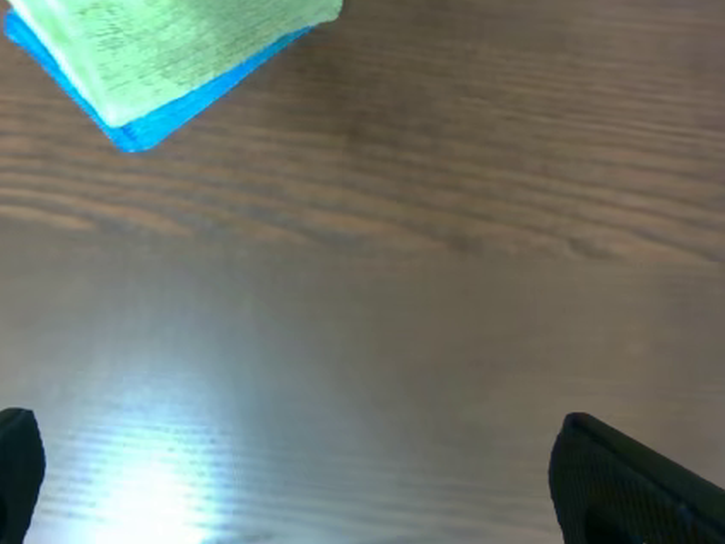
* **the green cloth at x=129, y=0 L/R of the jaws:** left
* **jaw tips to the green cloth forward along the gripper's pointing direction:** 234 millimetres
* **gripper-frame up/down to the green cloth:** up 59 millimetres
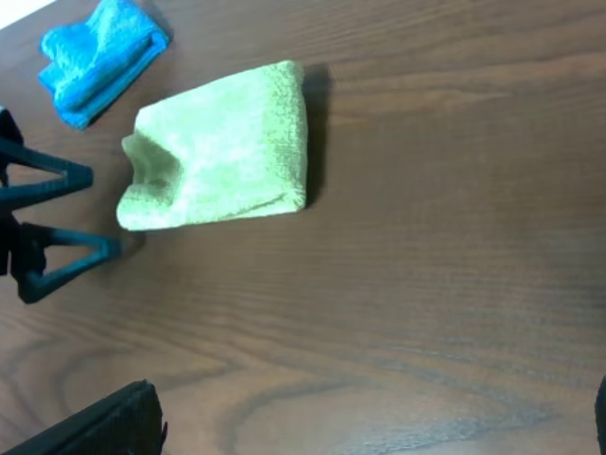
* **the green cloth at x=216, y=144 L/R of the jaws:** left
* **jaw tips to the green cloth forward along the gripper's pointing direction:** 252 millimetres
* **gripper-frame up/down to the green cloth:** up 4 millimetres
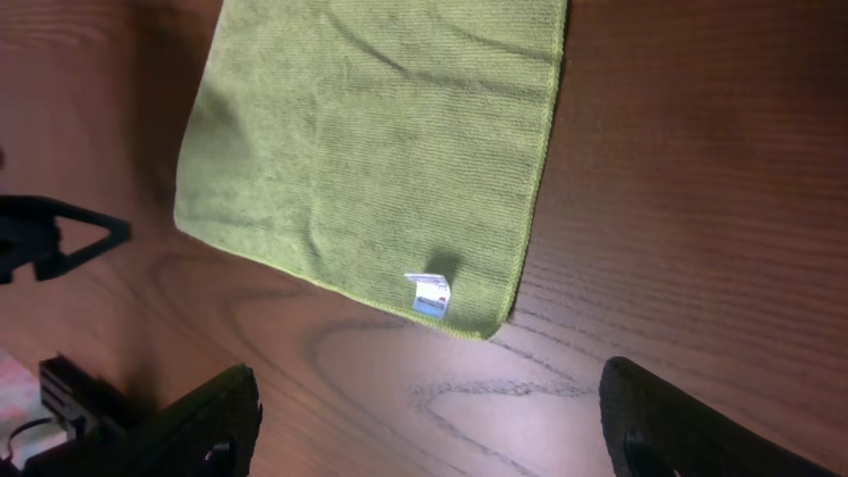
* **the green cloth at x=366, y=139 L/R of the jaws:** left
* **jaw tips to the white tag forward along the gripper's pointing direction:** 140 millimetres
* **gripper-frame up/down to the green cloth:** up 17 millimetres
